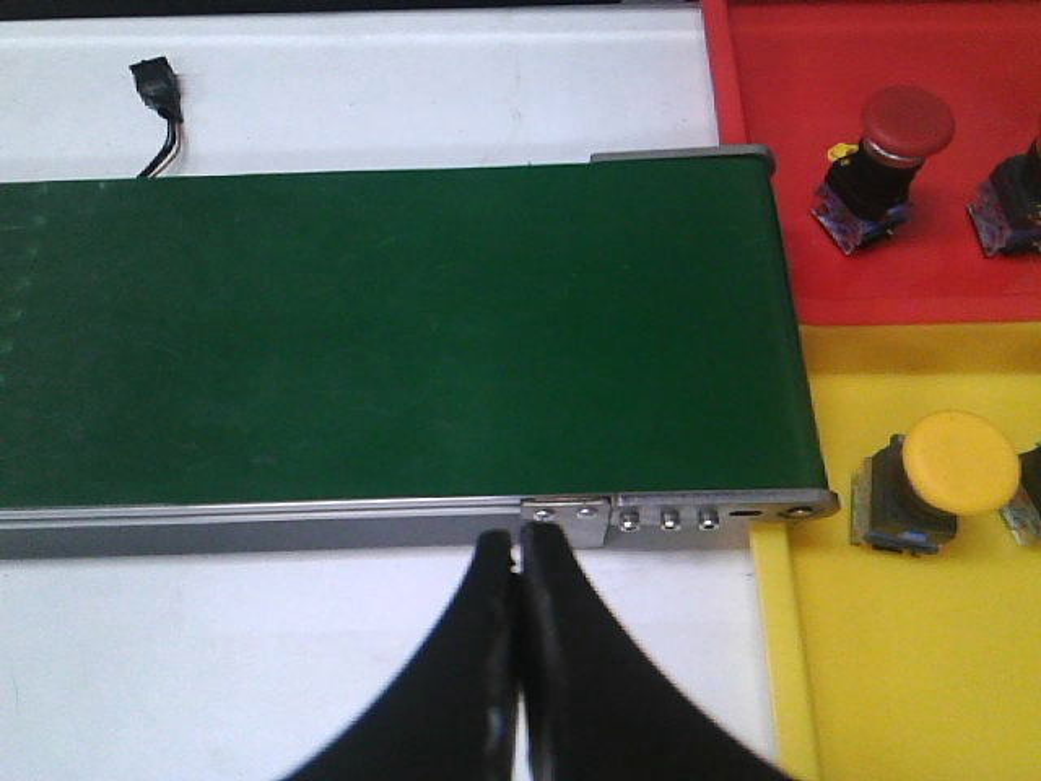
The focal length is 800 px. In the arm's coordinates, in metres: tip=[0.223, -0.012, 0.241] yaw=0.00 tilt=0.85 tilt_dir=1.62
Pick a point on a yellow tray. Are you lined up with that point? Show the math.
Yellow tray: pixel (905, 659)
Going straight down, the gripper lands at: (565, 722)
Offset right in the picture ~ 0.136 m
Offset up in the picture ~ 0.022 m
Picture right, in the arm's axes = (cos(yaw), sin(yaw)) = (cos(0.00), sin(0.00)) = (1.000, 0.000)
Picture up, in the arm's axes = (-sin(yaw), cos(yaw)) = (0.000, 1.000)
Move = offset right * picture right + offset up * picture up = 0.136 * (1.000, 0.000) + 0.022 * (0.000, 1.000) = (0.136, 0.022) m
Target = tip + move = (0.223, -0.012) + (0.136, 0.022) = (0.359, 0.010) m
Distance to move = sqrt(0.136**2 + 0.022**2) = 0.138 m
Lined up (within 0.02 m)? 0.138 >= 0.02, so no
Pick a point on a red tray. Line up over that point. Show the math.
Red tray: pixel (797, 65)
Going straight down, the gripper lands at: (565, 722)
Offset right in the picture ~ 0.145 m
Offset up in the picture ~ 0.340 m
Picture right, in the arm's axes = (cos(yaw), sin(yaw)) = (cos(0.00), sin(0.00)) = (1.000, 0.000)
Picture up, in the arm's axes = (-sin(yaw), cos(yaw)) = (0.000, 1.000)
Move = offset right * picture right + offset up * picture up = 0.145 * (1.000, 0.000) + 0.340 * (0.000, 1.000) = (0.145, 0.340) m
Target = tip + move = (0.223, -0.012) + (0.145, 0.340) = (0.368, 0.328) m
Distance to move = sqrt(0.145**2 + 0.340**2) = 0.370 m
Already lined up (within 0.02 m)? 0.370 >= 0.02, so no
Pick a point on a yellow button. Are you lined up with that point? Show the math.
Yellow button: pixel (960, 462)
Going straight down, the gripper lands at: (565, 722)
Offset right in the picture ~ 0.141 m
Offset up in the picture ~ 0.076 m
Picture right, in the arm's axes = (cos(yaw), sin(yaw)) = (cos(0.00), sin(0.00)) = (1.000, 0.000)
Picture up, in the arm's axes = (-sin(yaw), cos(yaw)) = (0.000, 1.000)
Move = offset right * picture right + offset up * picture up = 0.141 * (1.000, 0.000) + 0.076 * (0.000, 1.000) = (0.141, 0.076) m
Target = tip + move = (0.223, -0.012) + (0.141, 0.076) = (0.364, 0.064) m
Distance to move = sqrt(0.141**2 + 0.076**2) = 0.160 m
Lined up (within 0.02 m)? 0.160 >= 0.02, so no
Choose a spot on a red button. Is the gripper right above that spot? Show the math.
Red button: pixel (908, 122)
Going straight down, the gripper lands at: (565, 722)
Offset right in the picture ~ 0.155 m
Offset up in the picture ~ 0.226 m
Picture right, in the arm's axes = (cos(yaw), sin(yaw)) = (cos(0.00), sin(0.00)) = (1.000, 0.000)
Picture up, in the arm's axes = (-sin(yaw), cos(yaw)) = (0.000, 1.000)
Move = offset right * picture right + offset up * picture up = 0.155 * (1.000, 0.000) + 0.226 * (0.000, 1.000) = (0.155, 0.226) m
Target = tip + move = (0.223, -0.012) + (0.155, 0.226) = (0.378, 0.214) m
Distance to move = sqrt(0.155**2 + 0.226**2) = 0.274 m
Lined up (within 0.02 m)? 0.274 >= 0.02, so no
